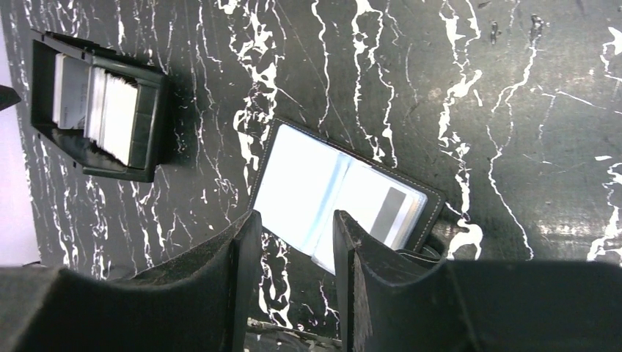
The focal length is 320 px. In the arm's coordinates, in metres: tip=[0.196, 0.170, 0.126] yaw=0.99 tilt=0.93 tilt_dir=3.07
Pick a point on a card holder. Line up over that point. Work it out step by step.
Card holder: at (338, 194)
Going straight down, the gripper lands at: (378, 190)
Offset right in the picture ≈ -0.032 m
Offset up in the picture ≈ -0.006 m
Picture right, in the arm's axes = (cos(yaw), sin(yaw)) = (cos(0.99), sin(0.99)) = (0.549, 0.836)
Picture up, in the arm's axes = (-sin(yaw), cos(yaw)) = (-0.836, 0.549)
Move = offset right · picture right + offset up · picture up = -0.032 · (0.549, 0.836) + (-0.006) · (-0.836, 0.549) = (-0.013, -0.030) m
New position = tip + move = (0.196, 0.170) + (-0.013, -0.030) = (0.183, 0.140) m
Distance to move = √((-0.013)² + (-0.030)²) = 0.033 m
Lined up already (within 0.02 m)? 0.033 ≥ 0.02, so no
